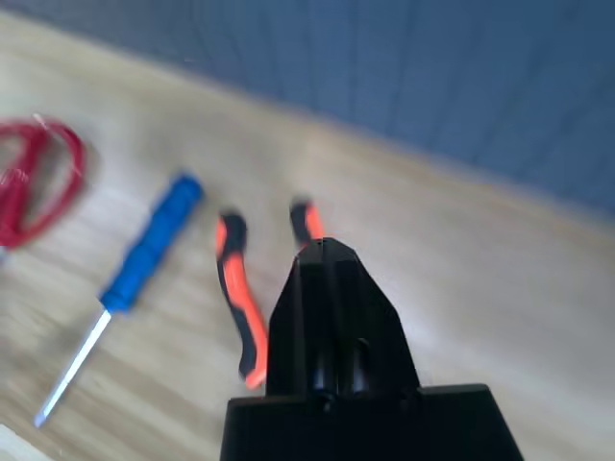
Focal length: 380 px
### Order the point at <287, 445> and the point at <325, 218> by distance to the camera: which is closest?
That would be the point at <287, 445>.

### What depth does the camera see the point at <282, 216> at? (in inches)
It's 9.6 in away.

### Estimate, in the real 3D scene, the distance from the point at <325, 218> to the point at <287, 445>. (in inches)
Looks like 7.4 in.

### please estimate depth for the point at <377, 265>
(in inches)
I'd say 9.1 in.

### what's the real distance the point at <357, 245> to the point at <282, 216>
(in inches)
Just about 2.0 in.

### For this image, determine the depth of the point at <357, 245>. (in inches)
The depth is 9.2 in.

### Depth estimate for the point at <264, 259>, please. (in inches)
Roughly 9.4 in from the viewpoint.

